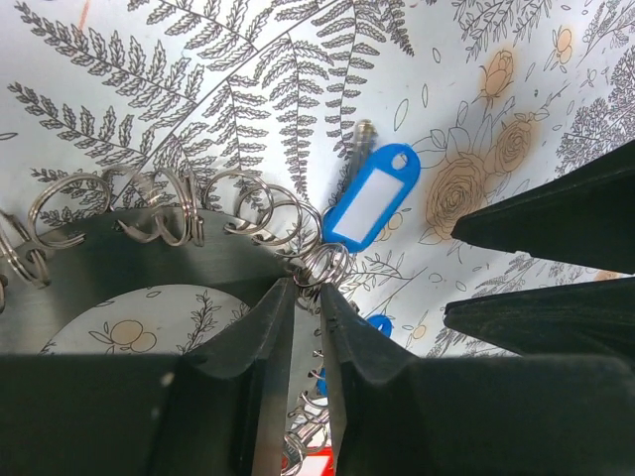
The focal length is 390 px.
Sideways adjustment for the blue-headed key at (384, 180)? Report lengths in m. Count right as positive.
0.030
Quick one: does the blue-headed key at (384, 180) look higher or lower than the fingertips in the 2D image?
higher
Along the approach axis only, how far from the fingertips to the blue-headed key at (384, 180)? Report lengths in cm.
3.5
